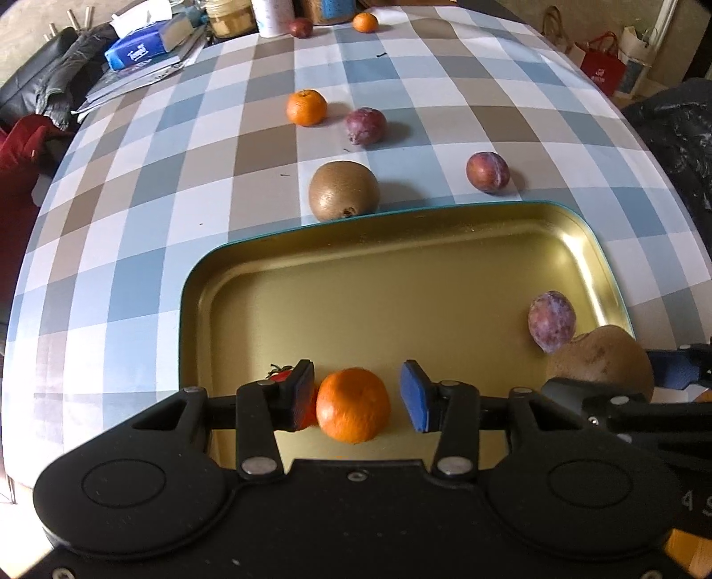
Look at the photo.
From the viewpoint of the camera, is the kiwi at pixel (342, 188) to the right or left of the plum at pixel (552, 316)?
left
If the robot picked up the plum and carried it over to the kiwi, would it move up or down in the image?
up
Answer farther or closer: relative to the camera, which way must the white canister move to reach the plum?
closer
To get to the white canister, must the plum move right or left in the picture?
left
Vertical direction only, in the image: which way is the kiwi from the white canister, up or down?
down
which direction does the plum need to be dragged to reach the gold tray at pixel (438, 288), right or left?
left
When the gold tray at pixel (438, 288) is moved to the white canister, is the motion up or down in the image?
up
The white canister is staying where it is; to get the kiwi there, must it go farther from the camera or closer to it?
farther
